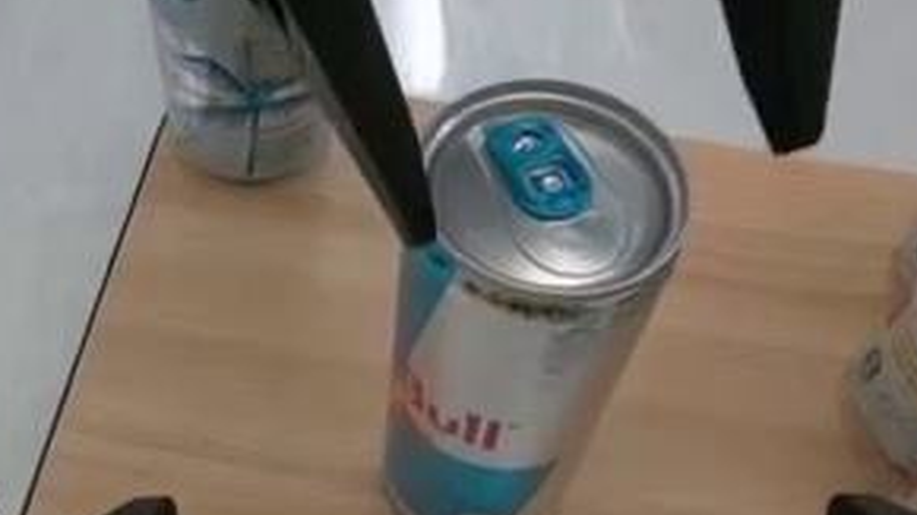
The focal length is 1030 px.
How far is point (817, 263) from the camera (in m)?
0.353
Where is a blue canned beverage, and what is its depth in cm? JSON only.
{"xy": [504, 364], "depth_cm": 20.4}
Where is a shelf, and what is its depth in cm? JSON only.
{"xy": [254, 456], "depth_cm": 30.9}
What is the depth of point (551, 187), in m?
0.193
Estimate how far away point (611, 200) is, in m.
0.193
